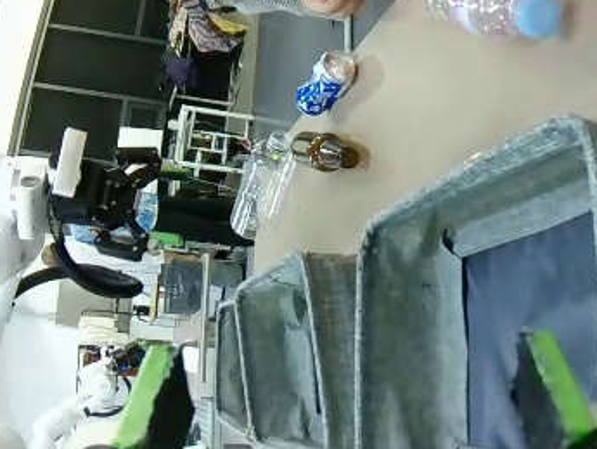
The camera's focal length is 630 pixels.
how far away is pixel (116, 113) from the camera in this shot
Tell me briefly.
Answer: Depth: 6.29 m.
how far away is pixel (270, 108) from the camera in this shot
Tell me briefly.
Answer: Depth: 4.99 m.
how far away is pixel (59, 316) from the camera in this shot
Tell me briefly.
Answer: Depth: 5.49 m.
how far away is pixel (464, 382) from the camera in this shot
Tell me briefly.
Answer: Depth: 0.49 m.
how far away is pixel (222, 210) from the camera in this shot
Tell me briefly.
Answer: Depth: 4.79 m.
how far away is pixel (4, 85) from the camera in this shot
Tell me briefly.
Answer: Depth: 5.62 m.
